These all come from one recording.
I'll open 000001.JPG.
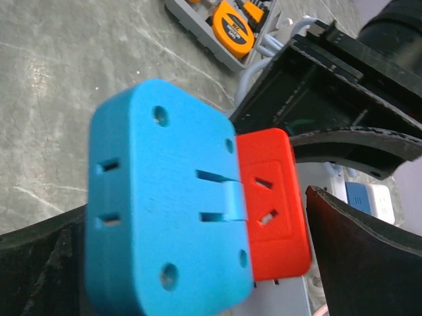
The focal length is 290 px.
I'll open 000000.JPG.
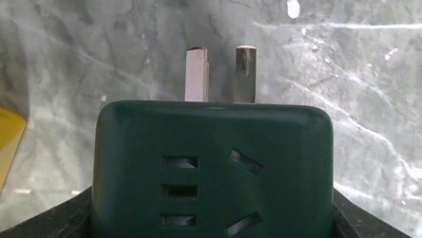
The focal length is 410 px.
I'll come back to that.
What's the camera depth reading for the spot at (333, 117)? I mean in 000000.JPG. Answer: 17.5 cm
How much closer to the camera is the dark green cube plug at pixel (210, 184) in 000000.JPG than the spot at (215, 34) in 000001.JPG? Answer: 23.3 cm
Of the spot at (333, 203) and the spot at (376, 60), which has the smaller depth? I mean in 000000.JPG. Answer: the spot at (333, 203)
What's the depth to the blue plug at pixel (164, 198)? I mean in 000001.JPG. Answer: 7.0 cm
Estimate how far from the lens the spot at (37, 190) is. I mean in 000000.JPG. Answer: 17.6 cm
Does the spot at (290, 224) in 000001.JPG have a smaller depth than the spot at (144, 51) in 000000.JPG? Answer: yes
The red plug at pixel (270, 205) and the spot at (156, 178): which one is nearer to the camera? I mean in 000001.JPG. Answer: the spot at (156, 178)
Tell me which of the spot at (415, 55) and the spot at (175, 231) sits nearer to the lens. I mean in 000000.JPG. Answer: the spot at (175, 231)
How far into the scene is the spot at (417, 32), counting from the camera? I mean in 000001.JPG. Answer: 16.4 cm
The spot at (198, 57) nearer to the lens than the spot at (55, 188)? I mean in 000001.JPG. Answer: no
